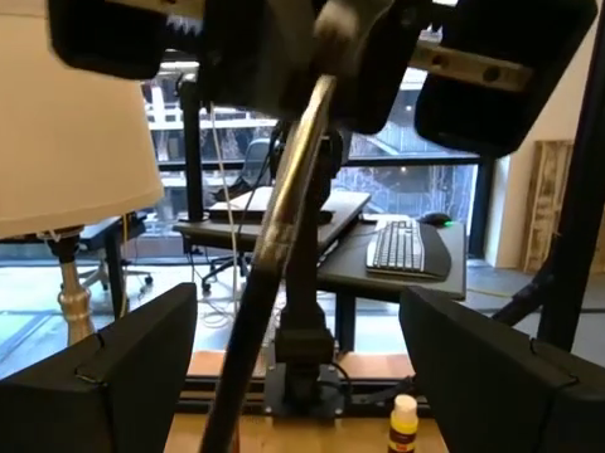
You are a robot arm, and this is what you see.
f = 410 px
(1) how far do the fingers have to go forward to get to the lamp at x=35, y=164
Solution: The lamp at x=35, y=164: 27.1 cm.
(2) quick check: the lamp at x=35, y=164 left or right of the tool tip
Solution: Hmm, left.
